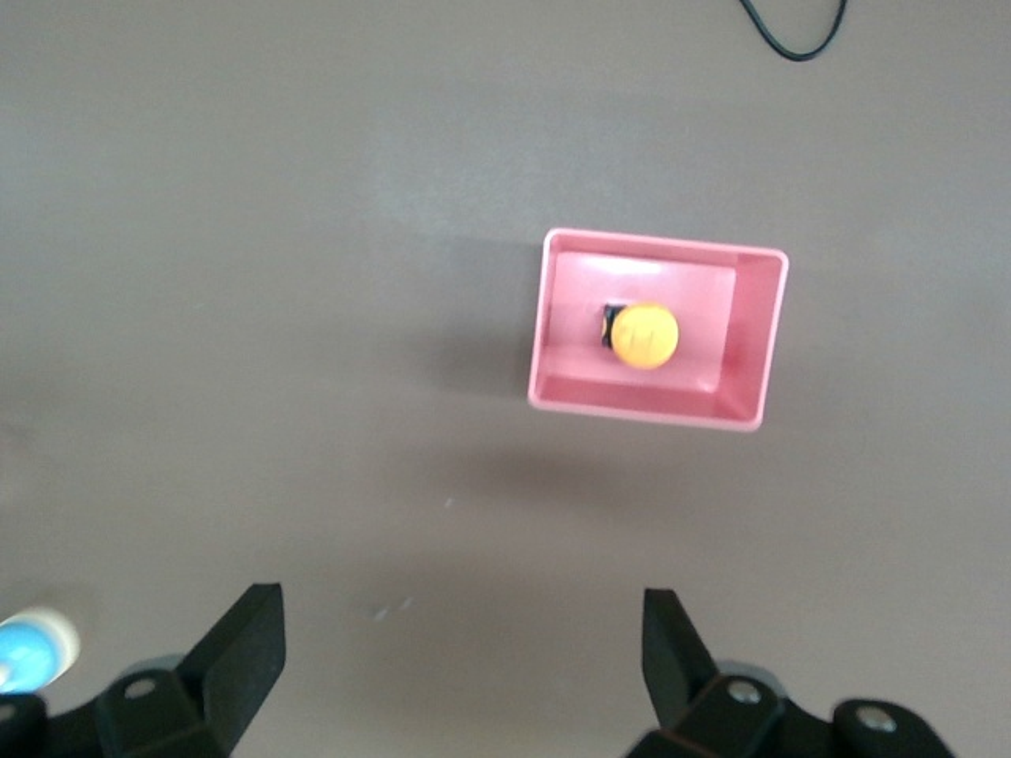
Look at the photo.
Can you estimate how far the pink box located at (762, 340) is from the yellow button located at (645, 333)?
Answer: 7.9 cm
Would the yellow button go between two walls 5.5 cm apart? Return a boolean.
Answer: True
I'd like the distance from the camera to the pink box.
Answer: 37.4 cm
